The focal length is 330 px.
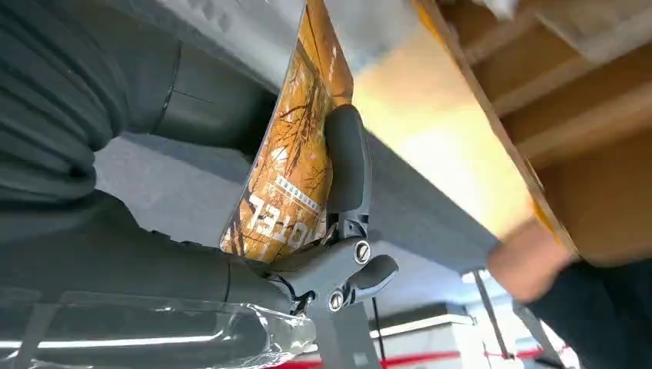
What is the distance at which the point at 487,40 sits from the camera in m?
0.119

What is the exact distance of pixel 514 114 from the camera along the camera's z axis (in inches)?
6.02

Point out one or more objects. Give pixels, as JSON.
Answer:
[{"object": "card", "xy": [288, 177]}]

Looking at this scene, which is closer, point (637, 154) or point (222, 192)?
point (637, 154)

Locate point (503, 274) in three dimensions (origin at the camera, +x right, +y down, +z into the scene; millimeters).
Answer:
(274, 136, 512)

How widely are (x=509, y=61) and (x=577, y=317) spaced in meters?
0.565

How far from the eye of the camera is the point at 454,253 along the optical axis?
9.690 ft

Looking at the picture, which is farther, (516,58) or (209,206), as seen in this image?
(209,206)

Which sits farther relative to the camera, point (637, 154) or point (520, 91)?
point (637, 154)

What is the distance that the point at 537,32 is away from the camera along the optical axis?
0.432 feet

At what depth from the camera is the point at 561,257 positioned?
49.2 centimetres

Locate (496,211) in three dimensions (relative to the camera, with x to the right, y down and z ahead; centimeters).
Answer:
(23.7, 3.5, 46.3)

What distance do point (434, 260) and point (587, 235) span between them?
3124 mm

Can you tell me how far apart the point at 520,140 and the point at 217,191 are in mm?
1686

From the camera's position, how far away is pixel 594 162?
0.188 metres

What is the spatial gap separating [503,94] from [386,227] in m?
2.165

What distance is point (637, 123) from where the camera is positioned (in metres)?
0.178

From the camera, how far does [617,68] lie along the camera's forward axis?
132mm
